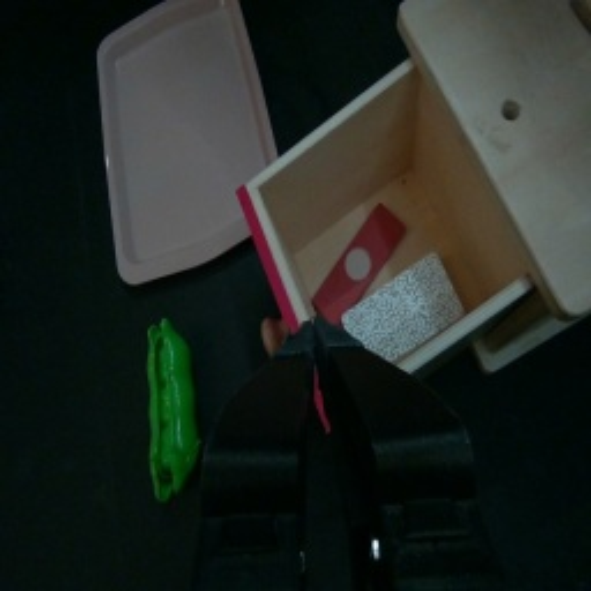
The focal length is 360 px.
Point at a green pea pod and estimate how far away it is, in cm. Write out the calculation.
Position in the image: (167, 402)
Edge pixels: (150, 411), (196, 410)
Size in pixels = √((196 - 150)² + (411 - 410)²) = 46 px
True size ≈ 3.0 cm
Depth = focal length × true size / size in pixels = 360 × 3.0 / 46 = 23.5 cm
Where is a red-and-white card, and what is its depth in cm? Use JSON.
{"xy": [365, 255], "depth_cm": 26.6}
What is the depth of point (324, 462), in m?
0.234
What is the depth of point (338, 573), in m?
0.216
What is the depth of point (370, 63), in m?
0.318
